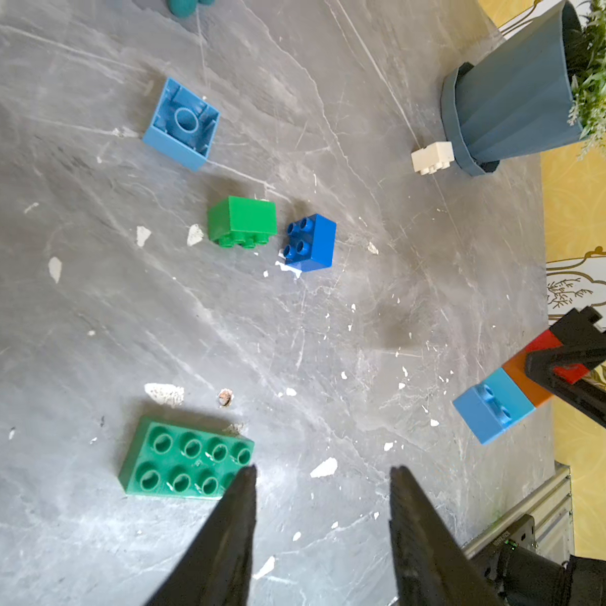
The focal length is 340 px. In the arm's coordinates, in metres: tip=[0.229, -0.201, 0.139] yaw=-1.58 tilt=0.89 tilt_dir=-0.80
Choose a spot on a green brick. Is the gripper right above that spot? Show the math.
Green brick: at (180, 461)
Where the gripper would land: (166, 410)
Offset right in the image ≈ 0.002 m
Offset up in the image ≈ -0.022 m
Image right, in the arm's axes = (cos(yaw), sin(yaw)) = (cos(-1.58), sin(-1.58)) = (-0.009, -1.000)
Image up, in the arm's axes = (-sin(yaw), cos(yaw)) = (1.000, -0.009)
Move = offset right · image right + offset up · image up = 0.002 · (-0.009, -1.000) + (-0.022) · (1.000, -0.009) = (-0.022, -0.002) m
New position = tip + move = (0.229, -0.201) + (-0.022, -0.002) = (0.207, -0.203) m
Distance to move = √((-0.022)² + (-0.002)²) = 0.022 m
Lined up (within 0.02 m)? 0.022 ≥ 0.02, so no
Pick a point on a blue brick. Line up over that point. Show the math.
Blue brick: at (183, 127)
Where the gripper would land: (166, 410)
Offset right in the image ≈ -0.002 m
Offset up in the image ≈ 0.153 m
Image right, in the arm's axes = (cos(yaw), sin(yaw)) = (cos(-1.58), sin(-1.58)) = (-0.009, -1.000)
Image up, in the arm's axes = (-sin(yaw), cos(yaw)) = (1.000, -0.009)
Move = offset right · image right + offset up · image up = -0.002 · (-0.009, -1.000) + 0.153 · (1.000, -0.009) = (0.153, 0.001) m
New position = tip + move = (0.229, -0.201) + (0.153, 0.001) = (0.382, -0.200) m
Distance to move = √(0.153² + 0.001²) = 0.153 m
Lined up before moving (within 0.02 m)? 0.153 ≥ 0.02, so no
